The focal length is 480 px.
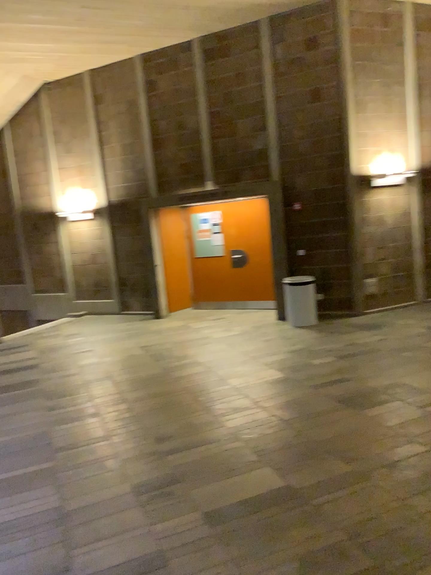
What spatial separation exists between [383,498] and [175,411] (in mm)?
2112

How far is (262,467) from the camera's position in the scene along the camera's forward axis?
10.7 feet

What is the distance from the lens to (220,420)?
13.4 ft

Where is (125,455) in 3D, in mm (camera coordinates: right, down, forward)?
(-671, 1319, 3600)

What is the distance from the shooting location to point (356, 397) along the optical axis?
4.27 meters

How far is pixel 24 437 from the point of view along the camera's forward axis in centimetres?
407

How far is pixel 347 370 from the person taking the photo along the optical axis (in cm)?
495

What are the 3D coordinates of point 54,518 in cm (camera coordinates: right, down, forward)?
(-98, 144, 290)

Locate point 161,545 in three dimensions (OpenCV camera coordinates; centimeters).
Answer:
(-29, 143, 258)

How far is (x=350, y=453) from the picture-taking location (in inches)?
130

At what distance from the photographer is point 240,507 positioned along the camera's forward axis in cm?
283

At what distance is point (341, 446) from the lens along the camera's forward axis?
3.42 meters

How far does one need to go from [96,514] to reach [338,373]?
2.88 metres

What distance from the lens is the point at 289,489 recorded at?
2.95 meters
